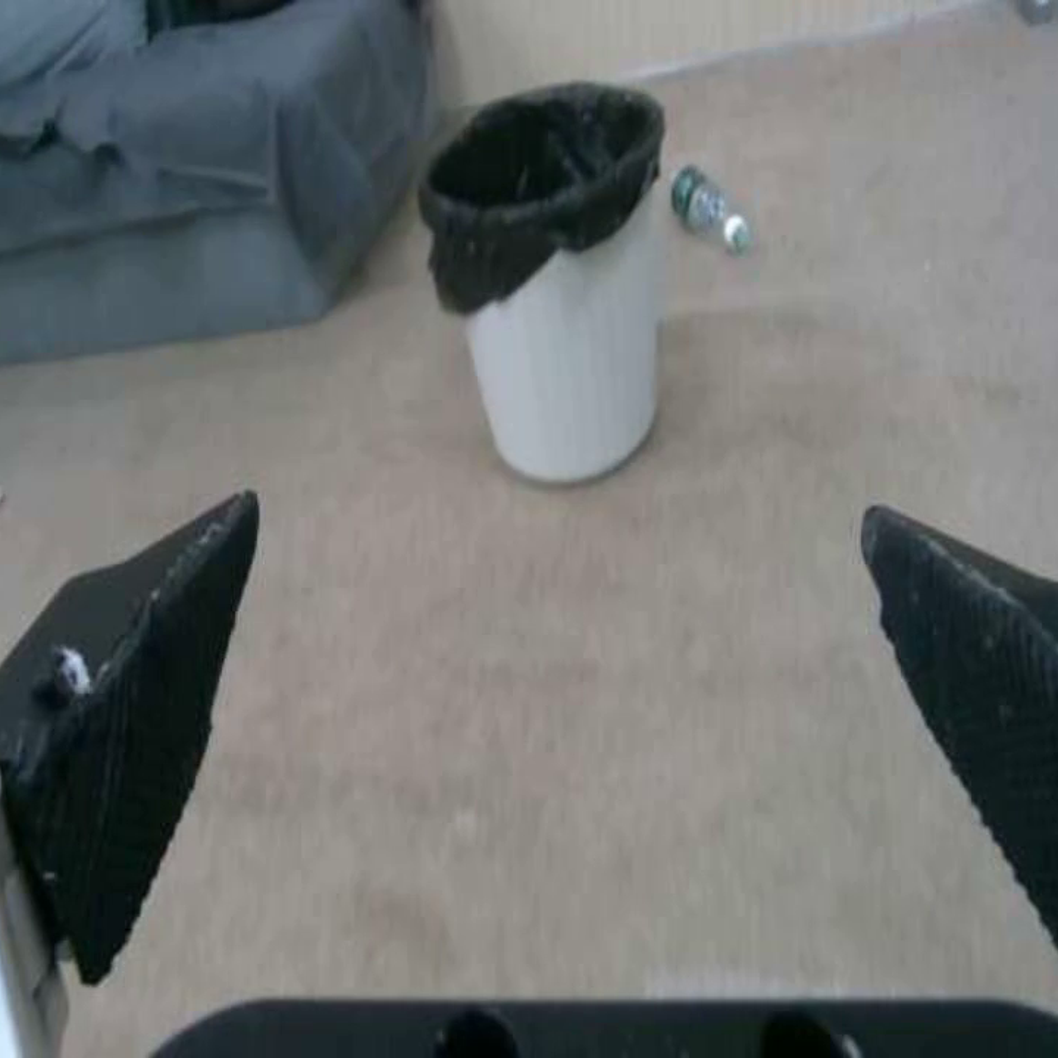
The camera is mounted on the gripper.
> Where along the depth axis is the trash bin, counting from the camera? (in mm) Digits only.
642
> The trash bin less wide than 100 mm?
no
